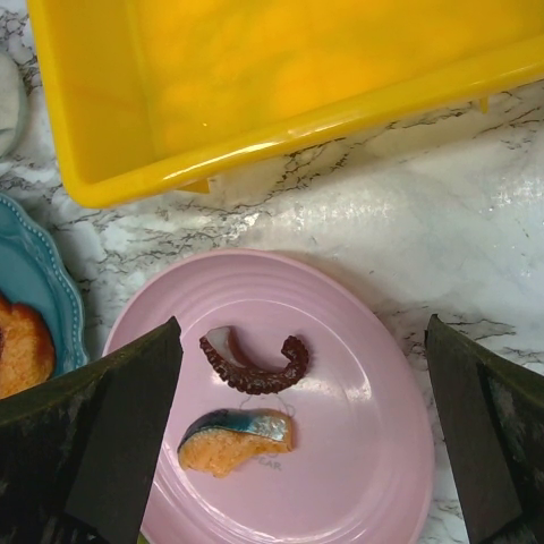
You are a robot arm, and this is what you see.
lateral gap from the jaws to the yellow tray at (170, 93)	left: 82mm
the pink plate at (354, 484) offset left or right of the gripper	right: 25mm
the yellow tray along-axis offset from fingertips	172mm
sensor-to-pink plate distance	244mm
